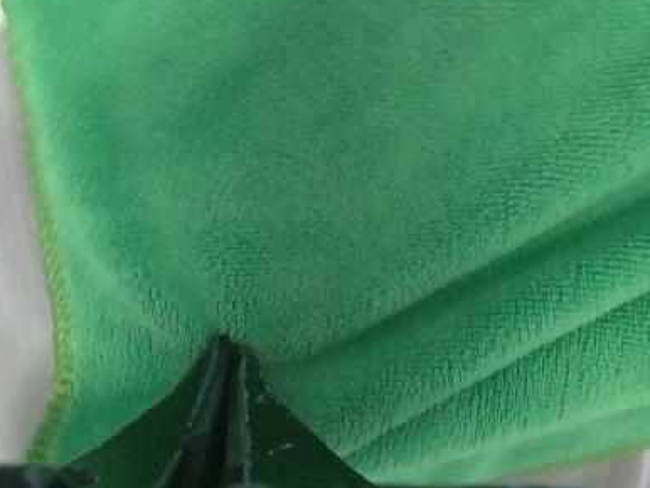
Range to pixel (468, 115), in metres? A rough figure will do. 0.12
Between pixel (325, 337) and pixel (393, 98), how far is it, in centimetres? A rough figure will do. 5
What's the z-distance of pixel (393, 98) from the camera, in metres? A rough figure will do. 0.12
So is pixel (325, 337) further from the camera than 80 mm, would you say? Yep
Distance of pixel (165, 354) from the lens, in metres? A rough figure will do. 0.14
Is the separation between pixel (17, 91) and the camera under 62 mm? Nope
